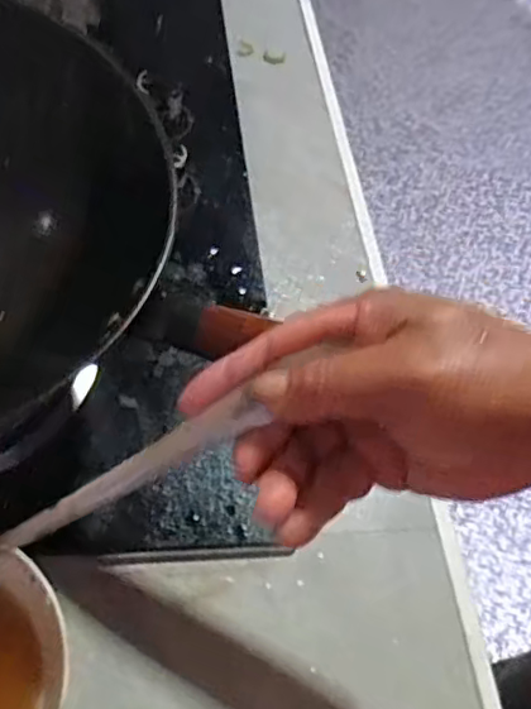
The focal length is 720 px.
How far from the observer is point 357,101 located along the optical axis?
1910 millimetres

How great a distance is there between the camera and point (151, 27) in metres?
0.733

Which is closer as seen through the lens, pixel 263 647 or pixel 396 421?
pixel 396 421

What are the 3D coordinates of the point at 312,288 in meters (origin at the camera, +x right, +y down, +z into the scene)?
(0.035, -0.051, 0.578)

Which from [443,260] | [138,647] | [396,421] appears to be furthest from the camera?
[443,260]

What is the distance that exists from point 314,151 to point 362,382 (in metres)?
0.469

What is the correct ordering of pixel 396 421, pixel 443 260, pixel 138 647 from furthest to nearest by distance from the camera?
pixel 443 260, pixel 138 647, pixel 396 421

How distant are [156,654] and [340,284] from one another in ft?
1.027

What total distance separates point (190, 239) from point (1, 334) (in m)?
0.182

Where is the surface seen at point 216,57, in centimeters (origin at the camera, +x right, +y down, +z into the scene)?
(-5.1, -29.1, 71.4)

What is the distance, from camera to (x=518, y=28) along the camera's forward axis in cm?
218.3

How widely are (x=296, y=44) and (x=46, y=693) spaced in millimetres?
672

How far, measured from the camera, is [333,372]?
243 millimetres

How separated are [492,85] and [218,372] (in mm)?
1999

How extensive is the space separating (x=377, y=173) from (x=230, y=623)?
147.0cm

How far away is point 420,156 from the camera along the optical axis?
1.801 meters

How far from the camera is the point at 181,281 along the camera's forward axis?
553 millimetres

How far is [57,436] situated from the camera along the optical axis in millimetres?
476

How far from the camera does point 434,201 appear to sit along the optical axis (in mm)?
1733

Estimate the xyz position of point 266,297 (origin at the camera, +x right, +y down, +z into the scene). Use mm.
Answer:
(-2, -44, 563)

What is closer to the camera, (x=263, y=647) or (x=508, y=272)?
(x=263, y=647)

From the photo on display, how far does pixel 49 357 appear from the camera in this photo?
0.471 m
